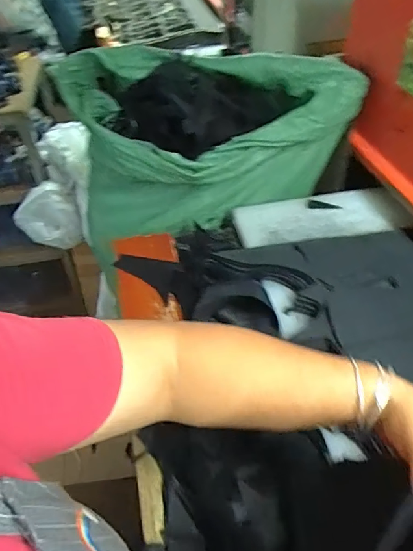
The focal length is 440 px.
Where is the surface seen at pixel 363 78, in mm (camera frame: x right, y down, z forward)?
(298, -372, 830)

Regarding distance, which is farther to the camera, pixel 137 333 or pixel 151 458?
pixel 151 458

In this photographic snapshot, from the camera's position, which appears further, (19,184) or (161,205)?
(19,184)

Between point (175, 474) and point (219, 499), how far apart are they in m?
0.066

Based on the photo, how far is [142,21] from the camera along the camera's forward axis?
1.673 m

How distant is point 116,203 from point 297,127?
40.7 cm

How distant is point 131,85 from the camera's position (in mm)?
888

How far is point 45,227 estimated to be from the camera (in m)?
1.389

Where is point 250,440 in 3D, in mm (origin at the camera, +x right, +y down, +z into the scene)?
(56, 207, 548)

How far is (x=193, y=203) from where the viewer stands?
36.87 inches

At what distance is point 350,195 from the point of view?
92.1 centimetres

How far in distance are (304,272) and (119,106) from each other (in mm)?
505

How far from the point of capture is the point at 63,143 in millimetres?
1412

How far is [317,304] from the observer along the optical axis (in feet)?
2.215

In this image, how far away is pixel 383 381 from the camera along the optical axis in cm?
37.1

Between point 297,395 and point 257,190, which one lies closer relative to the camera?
point 297,395

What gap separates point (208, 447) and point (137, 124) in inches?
23.62

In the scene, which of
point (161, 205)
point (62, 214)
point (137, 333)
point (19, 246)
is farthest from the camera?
point (19, 246)

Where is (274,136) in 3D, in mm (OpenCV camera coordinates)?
(128, -262, 828)

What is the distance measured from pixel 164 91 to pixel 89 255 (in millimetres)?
868

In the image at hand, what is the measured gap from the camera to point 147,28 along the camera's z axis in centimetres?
167.2

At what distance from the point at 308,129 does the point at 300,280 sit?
303 mm

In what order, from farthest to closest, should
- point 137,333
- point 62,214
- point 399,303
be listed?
1. point 62,214
2. point 399,303
3. point 137,333
